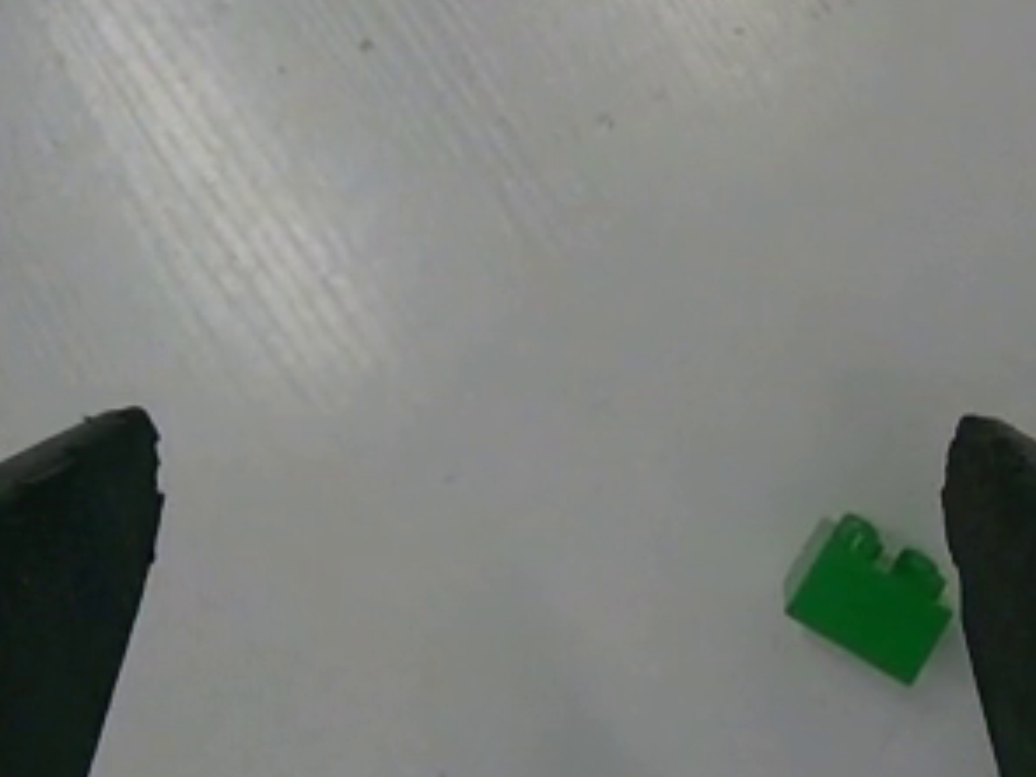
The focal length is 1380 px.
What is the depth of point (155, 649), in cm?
35.2
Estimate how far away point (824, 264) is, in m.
0.330
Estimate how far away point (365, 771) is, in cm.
34.4
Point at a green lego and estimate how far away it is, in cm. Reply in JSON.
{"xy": [873, 607], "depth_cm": 29.8}
